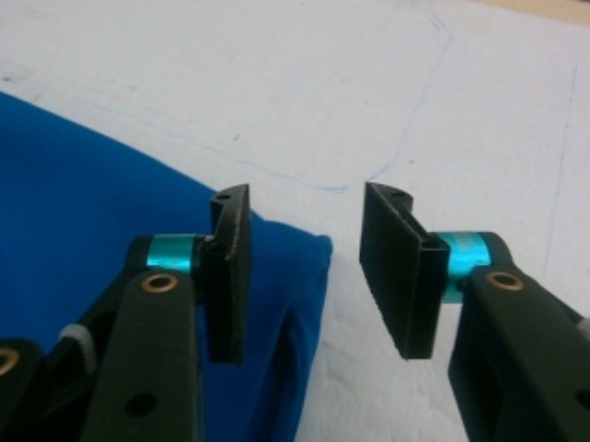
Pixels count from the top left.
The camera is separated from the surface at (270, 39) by 25.6 cm.
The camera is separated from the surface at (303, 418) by 12.8 cm.
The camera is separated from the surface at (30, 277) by 14.9 cm.
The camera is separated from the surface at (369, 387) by 13.5 cm.
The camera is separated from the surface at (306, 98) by 22.2 cm.
